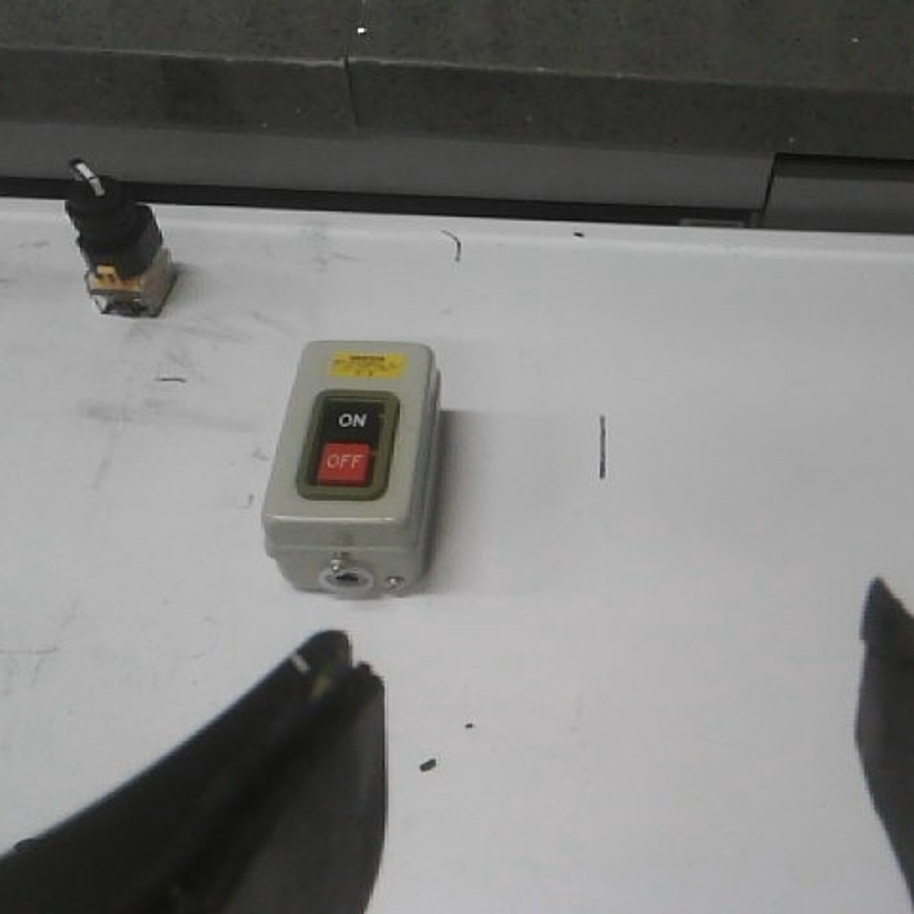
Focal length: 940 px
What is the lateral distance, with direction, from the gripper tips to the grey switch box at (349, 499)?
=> Left by 3.8 in.
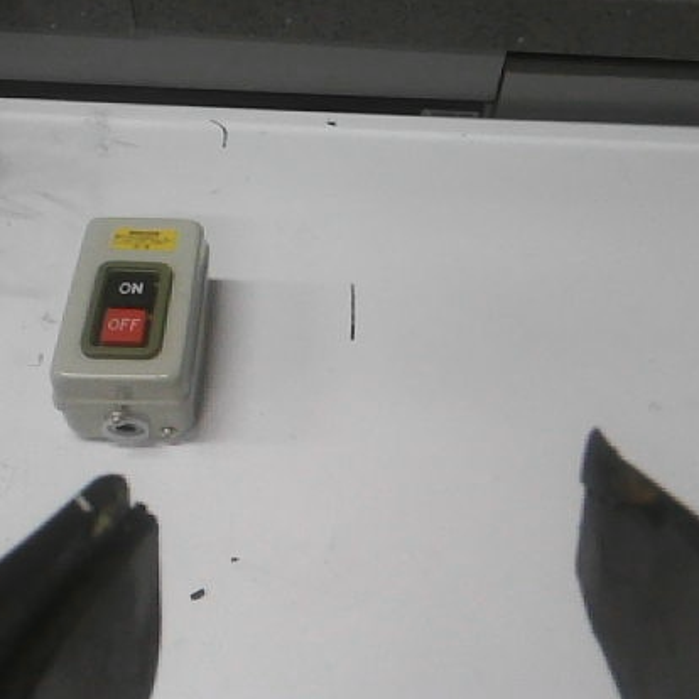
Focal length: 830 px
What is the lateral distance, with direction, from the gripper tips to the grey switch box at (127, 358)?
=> Left by 3.8 in.
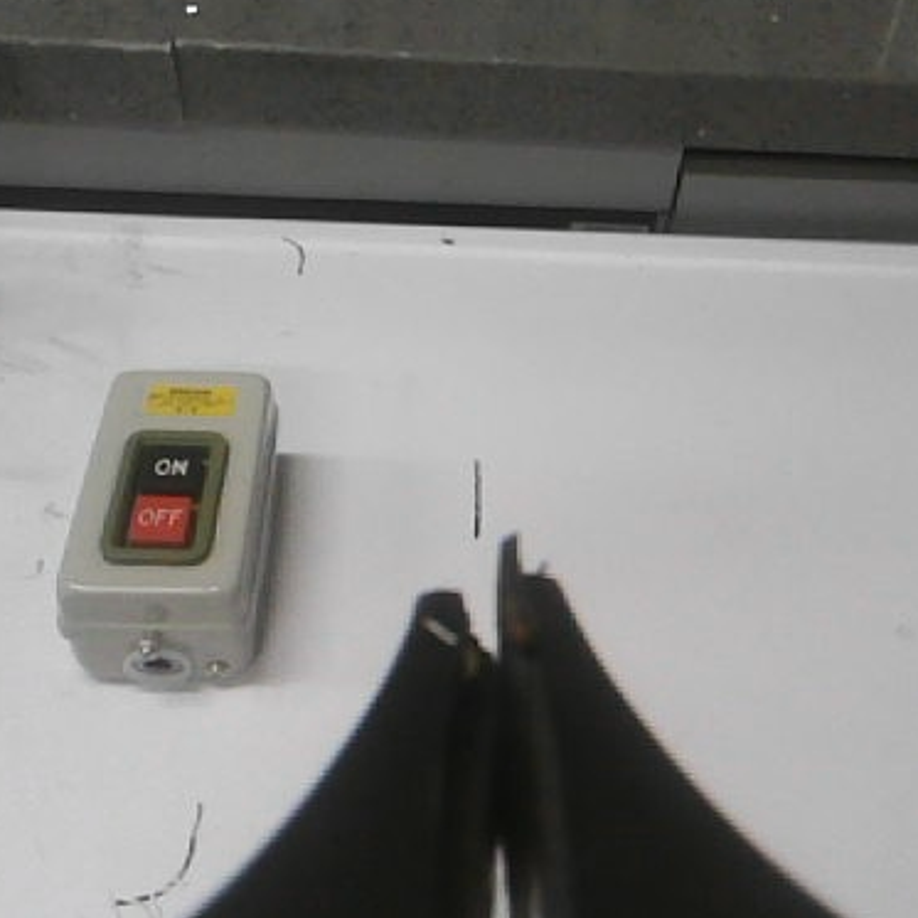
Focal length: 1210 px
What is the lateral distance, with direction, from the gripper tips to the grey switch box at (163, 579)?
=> Left by 3.8 in.
